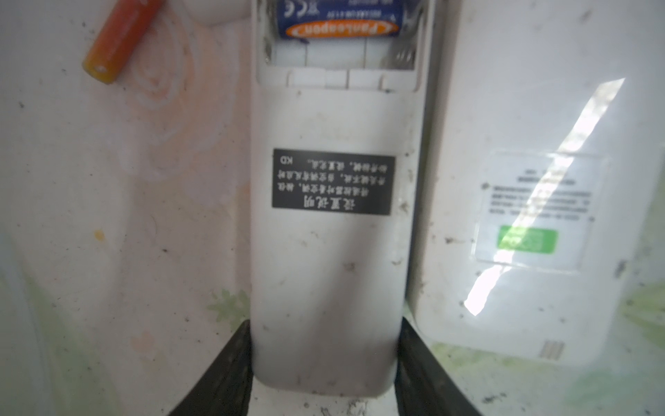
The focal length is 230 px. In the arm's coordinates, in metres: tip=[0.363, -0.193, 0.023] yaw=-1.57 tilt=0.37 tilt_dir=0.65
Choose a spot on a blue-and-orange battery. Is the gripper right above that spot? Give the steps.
Blue-and-orange battery: at (306, 19)
Where the gripper would land: (322, 335)
Offset right in the image ~ -0.002 m
Offset up in the image ~ 0.104 m
Image right, in the arm's axes = (cos(yaw), sin(yaw)) = (cos(-1.57), sin(-1.57)) = (0.001, -1.000)
Image up, in the arm's axes = (-sin(yaw), cos(yaw)) = (1.000, 0.001)
Move = offset right * image right + offset up * image up = -0.002 * (0.001, -1.000) + 0.104 * (1.000, 0.001) = (0.104, 0.002) m
New position = tip + move = (0.363, -0.193) + (0.104, 0.002) = (0.467, -0.191) m
Length of the move = sqrt(0.104**2 + 0.002**2) = 0.104 m
Lined up (within 0.02 m)? 0.104 >= 0.02, so no
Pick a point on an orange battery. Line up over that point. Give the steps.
Orange battery: at (132, 15)
Where the gripper would land: (322, 335)
Offset right in the image ~ -0.074 m
Offset up in the image ~ 0.117 m
Image right, in the arm's axes = (cos(yaw), sin(yaw)) = (cos(-1.57), sin(-1.57)) = (0.001, -1.000)
Image up, in the arm's axes = (-sin(yaw), cos(yaw)) = (1.000, 0.001)
Move = offset right * image right + offset up * image up = -0.074 * (0.001, -1.000) + 0.117 * (1.000, 0.001) = (0.117, 0.074) m
New position = tip + move = (0.363, -0.193) + (0.117, 0.074) = (0.480, -0.119) m
Length of the move = sqrt(0.117**2 + 0.074**2) = 0.138 m
Lined up before the move (within 0.02 m)? 0.138 >= 0.02, so no
